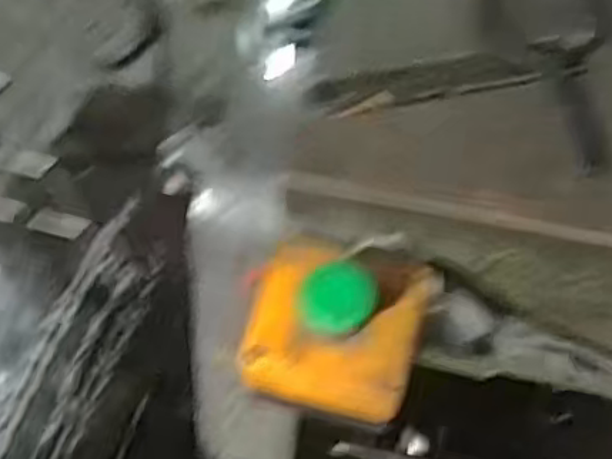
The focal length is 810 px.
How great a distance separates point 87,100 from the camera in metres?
1.413

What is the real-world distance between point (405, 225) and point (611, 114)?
0.371ft

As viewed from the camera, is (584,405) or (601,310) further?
(584,405)

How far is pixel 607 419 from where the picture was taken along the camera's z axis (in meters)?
1.051

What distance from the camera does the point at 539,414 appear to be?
1.050 metres

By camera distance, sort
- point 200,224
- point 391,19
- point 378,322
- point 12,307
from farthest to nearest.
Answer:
1. point 12,307
2. point 200,224
3. point 391,19
4. point 378,322

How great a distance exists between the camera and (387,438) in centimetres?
108.5

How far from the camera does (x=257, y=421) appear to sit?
0.744 m

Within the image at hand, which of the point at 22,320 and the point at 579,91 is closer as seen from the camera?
the point at 579,91

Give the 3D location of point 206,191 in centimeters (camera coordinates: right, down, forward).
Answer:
(-7.5, -2.8, 61.2)

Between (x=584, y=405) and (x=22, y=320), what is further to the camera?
(x=584, y=405)

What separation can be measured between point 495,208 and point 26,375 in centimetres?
42.5

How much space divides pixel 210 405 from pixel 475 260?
0.396 metres

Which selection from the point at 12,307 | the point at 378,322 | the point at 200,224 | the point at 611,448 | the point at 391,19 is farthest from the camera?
the point at 611,448

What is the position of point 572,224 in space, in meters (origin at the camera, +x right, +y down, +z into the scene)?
(0.128, -0.002, 0.393)

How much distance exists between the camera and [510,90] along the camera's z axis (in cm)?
40.0

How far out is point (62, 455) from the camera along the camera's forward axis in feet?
2.413

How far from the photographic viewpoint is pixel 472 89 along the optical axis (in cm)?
40.2

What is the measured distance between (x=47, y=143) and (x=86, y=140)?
0.224ft

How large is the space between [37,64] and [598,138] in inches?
45.84

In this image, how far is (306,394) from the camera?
39.2 cm

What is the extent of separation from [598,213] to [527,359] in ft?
0.452

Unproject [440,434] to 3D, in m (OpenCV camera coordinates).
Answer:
(0.176, 0.269, 1.072)
